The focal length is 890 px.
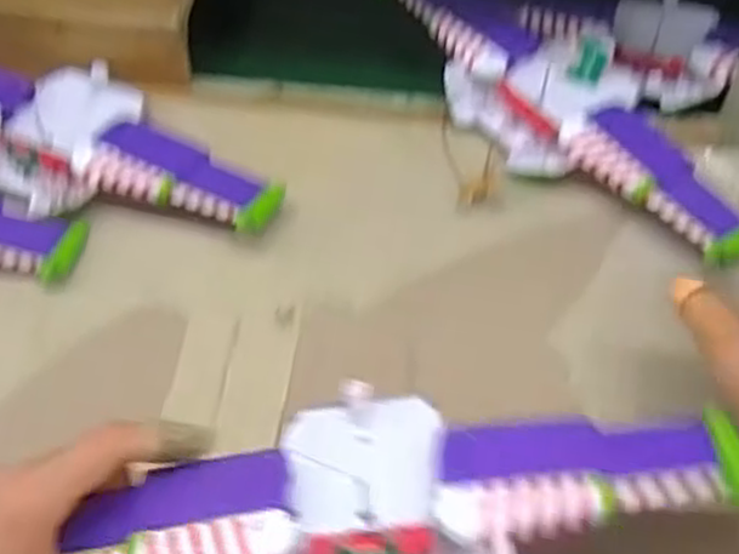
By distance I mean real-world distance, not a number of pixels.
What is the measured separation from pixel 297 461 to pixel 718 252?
25.6 cm

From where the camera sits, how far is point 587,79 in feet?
1.837

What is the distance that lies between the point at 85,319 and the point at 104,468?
140 millimetres

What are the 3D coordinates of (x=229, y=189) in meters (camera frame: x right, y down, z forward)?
(-0.079, -0.049, 0.498)

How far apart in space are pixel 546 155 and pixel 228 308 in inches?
8.20

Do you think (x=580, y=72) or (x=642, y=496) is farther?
(x=580, y=72)

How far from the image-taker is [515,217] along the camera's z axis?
1.717ft

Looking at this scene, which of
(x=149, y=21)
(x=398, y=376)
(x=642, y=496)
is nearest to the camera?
(x=642, y=496)

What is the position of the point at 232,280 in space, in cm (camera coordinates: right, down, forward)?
(-7.6, 0.1, 49.2)

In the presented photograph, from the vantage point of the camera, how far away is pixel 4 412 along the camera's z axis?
44.9cm

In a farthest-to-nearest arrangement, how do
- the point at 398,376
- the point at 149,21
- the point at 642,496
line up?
the point at 149,21, the point at 398,376, the point at 642,496

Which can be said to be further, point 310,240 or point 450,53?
point 450,53

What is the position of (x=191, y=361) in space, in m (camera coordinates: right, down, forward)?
(-0.093, 0.043, 0.467)

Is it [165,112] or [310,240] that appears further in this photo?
[165,112]

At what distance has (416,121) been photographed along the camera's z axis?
22.58 inches

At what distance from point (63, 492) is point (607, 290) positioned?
0.294 metres

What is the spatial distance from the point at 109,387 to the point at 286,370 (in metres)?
0.090

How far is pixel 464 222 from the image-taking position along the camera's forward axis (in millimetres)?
522

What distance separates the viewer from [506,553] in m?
0.342

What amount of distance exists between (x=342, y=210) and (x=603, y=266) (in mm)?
149

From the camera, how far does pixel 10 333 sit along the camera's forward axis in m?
0.474

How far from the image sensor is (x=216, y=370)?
46.5 centimetres

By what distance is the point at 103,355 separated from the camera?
46.6 centimetres
